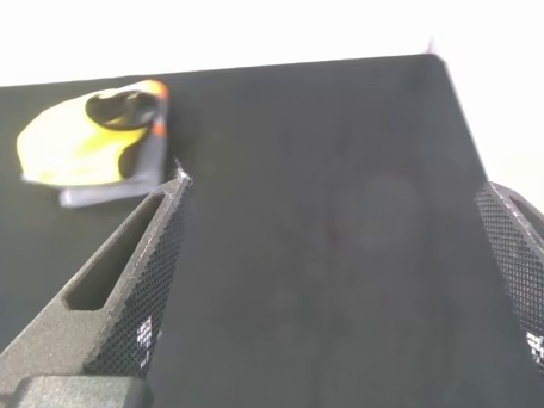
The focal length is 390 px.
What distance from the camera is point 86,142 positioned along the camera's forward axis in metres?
0.507

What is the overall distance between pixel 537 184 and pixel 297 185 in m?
0.294

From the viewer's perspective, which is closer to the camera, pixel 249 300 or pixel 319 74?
pixel 249 300

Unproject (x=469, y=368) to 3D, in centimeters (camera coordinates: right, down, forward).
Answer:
(20.1, 16.7, 37.3)

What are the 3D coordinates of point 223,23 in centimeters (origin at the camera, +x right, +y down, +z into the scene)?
(-7.9, -30.1, 65.7)

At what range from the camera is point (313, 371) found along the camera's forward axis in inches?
15.62

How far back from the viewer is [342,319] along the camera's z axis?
1.387 feet

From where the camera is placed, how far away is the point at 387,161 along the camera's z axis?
543 millimetres

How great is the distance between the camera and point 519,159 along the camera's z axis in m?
0.445

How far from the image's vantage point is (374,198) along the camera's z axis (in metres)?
0.509

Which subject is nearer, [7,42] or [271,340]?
[271,340]

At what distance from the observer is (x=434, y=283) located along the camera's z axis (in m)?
0.429

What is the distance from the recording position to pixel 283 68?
69.9 cm

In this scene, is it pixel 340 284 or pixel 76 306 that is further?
pixel 340 284

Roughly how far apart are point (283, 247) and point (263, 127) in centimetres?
22.3

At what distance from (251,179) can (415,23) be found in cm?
38.9

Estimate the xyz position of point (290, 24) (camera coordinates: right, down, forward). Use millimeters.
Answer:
(32, -301, 651)

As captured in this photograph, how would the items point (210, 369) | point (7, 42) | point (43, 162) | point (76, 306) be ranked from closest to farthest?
point (76, 306), point (210, 369), point (43, 162), point (7, 42)

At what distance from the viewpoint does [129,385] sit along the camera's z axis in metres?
0.070

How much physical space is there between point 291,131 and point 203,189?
16.2cm

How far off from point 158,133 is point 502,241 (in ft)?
1.790

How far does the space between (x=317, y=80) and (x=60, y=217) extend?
0.453 m

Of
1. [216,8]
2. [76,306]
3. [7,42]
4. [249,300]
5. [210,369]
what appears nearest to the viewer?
[76,306]
